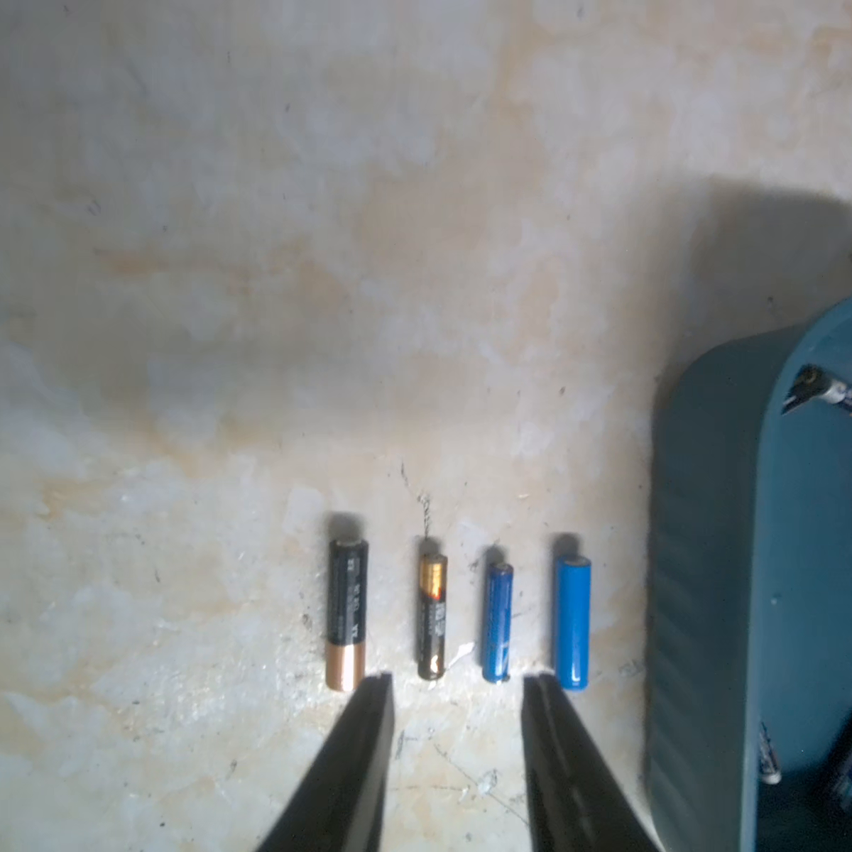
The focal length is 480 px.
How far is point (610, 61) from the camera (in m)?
0.188
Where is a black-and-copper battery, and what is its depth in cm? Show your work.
Pixel: (347, 593)
Edge pixels: (344, 691), (348, 540)
Size in pixels = √((348 − 344)² + (691 − 540)²) = 151 px
Actual size ≈ 5.0 cm
Distance from the camera = focal length × actual size ÷ size in pixels = 480 × 5.0 ÷ 151 = 15.9 cm
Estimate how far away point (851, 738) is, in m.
0.237
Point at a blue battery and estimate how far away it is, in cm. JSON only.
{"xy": [574, 569], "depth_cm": 18.6}
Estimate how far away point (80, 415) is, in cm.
15.0
